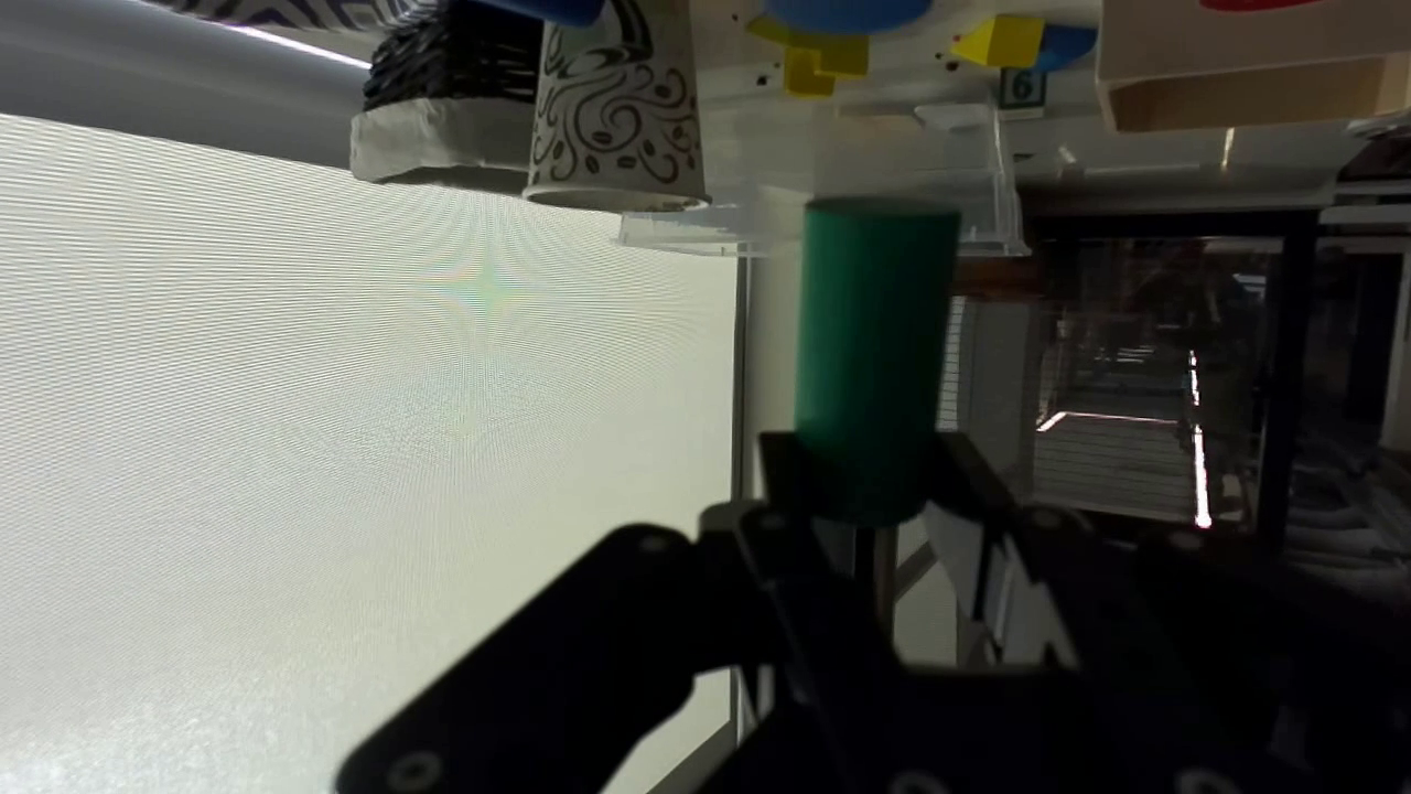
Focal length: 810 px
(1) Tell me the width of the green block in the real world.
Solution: 1.0in
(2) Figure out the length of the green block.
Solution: 2.3in
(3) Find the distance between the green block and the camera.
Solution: 5.7in
